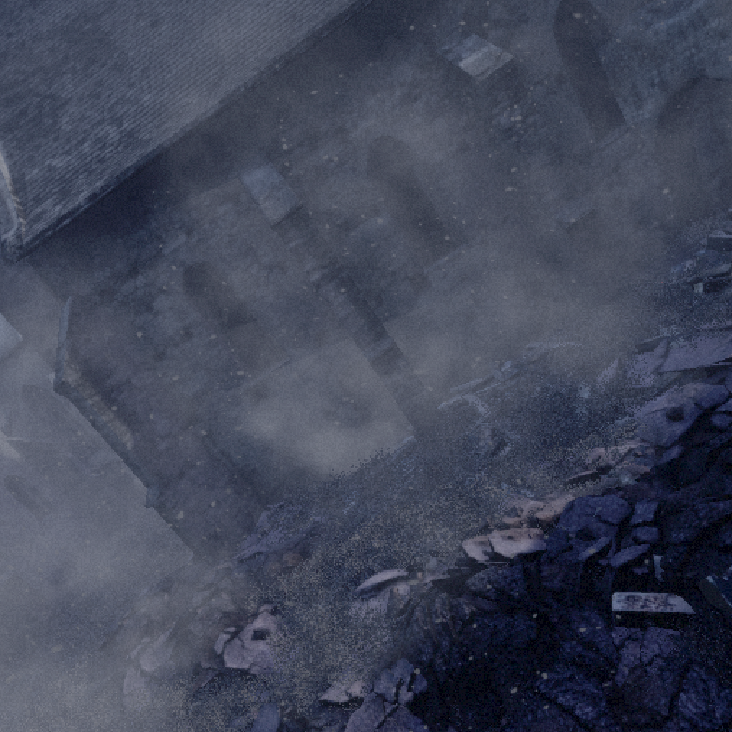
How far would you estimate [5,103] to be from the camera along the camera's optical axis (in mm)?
9979

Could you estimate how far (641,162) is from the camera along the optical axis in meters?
9.88

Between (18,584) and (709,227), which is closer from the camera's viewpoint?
(709,227)

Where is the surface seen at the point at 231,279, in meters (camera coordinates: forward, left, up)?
(9.32, 2.69, 1.70)

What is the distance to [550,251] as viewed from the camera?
376 inches

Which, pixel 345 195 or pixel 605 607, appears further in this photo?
pixel 345 195

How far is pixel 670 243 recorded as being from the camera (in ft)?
33.6

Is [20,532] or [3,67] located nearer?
[3,67]

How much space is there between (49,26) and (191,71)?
4287 mm

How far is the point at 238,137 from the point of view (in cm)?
883

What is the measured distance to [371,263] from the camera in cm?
960

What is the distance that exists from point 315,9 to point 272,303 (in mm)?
5244

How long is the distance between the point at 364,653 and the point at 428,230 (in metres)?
7.95

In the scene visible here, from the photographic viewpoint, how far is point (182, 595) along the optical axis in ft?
28.3

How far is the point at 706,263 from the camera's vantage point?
8.40m

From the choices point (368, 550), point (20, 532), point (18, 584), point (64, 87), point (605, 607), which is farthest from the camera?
point (20, 532)

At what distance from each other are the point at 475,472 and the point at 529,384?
247cm

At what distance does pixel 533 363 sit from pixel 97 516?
57.4ft

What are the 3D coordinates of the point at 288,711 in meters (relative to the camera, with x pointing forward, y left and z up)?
(4.82, 0.86, -3.79)

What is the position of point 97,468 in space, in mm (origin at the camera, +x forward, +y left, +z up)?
(18102, 10736, -4140)

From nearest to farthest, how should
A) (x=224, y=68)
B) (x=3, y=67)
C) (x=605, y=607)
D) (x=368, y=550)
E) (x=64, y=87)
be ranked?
(x=605, y=607) → (x=368, y=550) → (x=224, y=68) → (x=64, y=87) → (x=3, y=67)

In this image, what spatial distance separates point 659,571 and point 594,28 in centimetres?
1027

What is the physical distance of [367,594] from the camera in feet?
19.8
